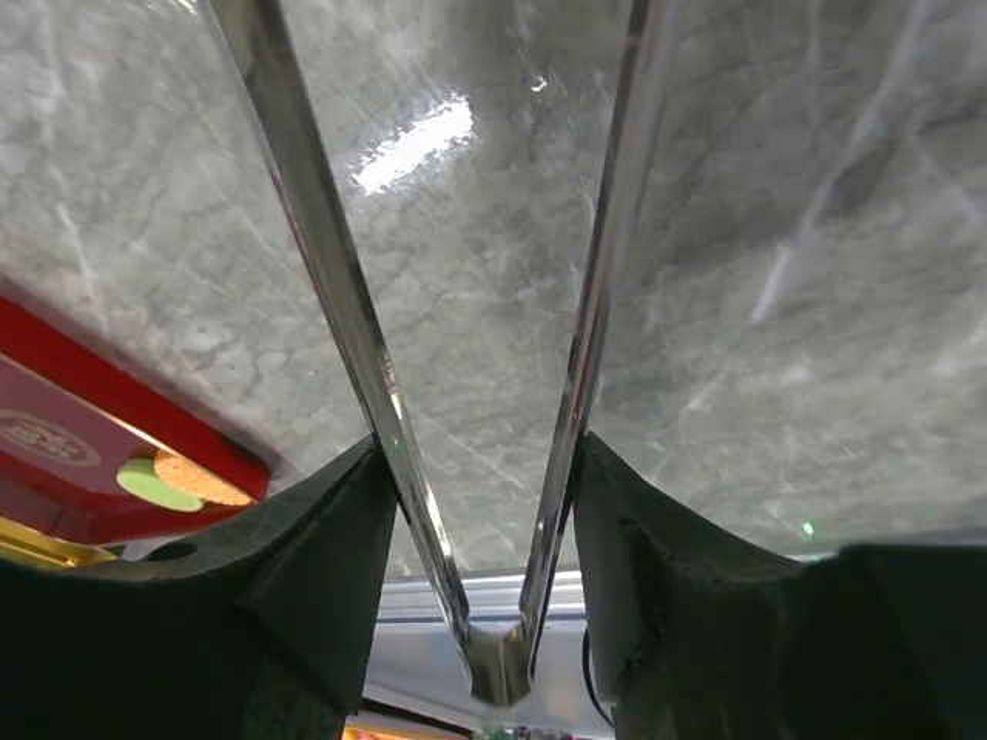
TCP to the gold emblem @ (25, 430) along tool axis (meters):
0.087
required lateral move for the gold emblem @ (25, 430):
left
